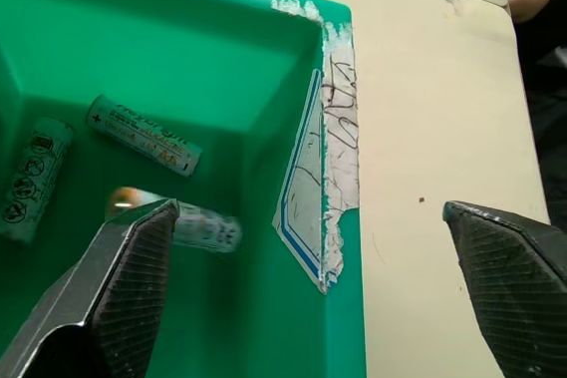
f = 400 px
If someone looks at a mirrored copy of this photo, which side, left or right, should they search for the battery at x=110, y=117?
right
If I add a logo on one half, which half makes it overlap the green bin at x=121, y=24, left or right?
left
